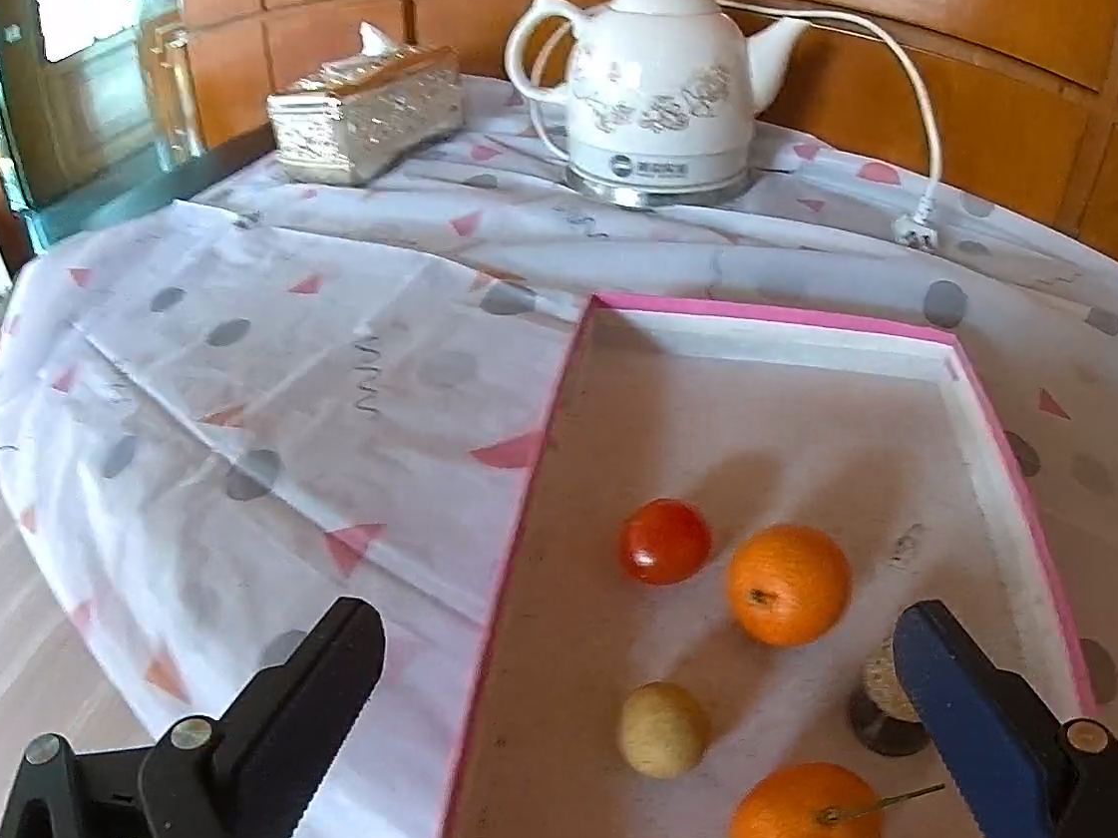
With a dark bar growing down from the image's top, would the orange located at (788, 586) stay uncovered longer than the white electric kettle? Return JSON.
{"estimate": "yes"}
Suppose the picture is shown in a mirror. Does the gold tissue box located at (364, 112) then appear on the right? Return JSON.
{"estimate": "yes"}
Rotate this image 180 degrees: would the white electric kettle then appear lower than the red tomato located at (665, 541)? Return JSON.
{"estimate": "yes"}
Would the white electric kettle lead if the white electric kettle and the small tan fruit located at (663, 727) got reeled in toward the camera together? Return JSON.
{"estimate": "no"}
